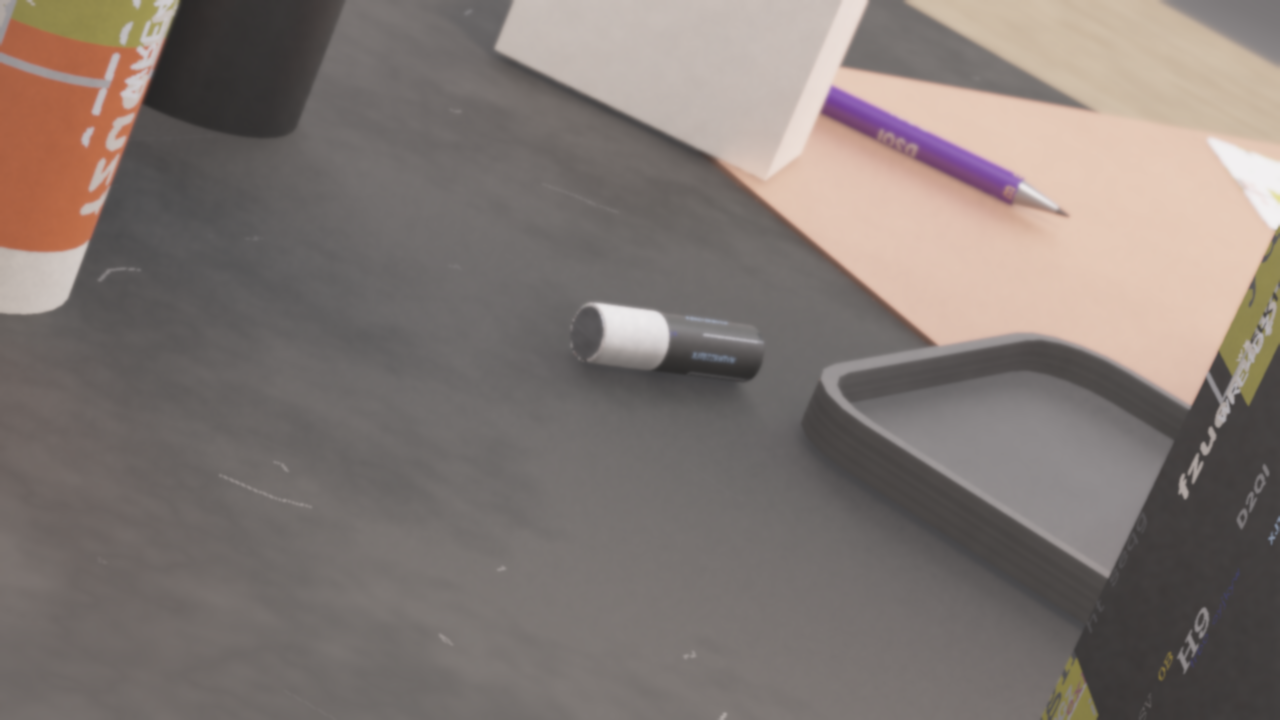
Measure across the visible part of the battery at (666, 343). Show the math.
Physical span: about 1.4 cm
Endpoints: (663, 371), (671, 314)
Span in pixels = sqrt((671 - 663)^2 + (371 - 314)^2) = 58 px
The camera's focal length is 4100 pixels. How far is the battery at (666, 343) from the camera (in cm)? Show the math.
Depth = focal length * physical span / span in pixels = 4100 * 1.4 / 58 = 99.0 cm
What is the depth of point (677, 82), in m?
1.17
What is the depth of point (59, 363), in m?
0.86
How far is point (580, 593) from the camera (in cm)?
85.9
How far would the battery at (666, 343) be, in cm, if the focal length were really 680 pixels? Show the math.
Depth = focal length * physical span / span in pixels = 680 * 1.4 / 58 = 16.4 cm
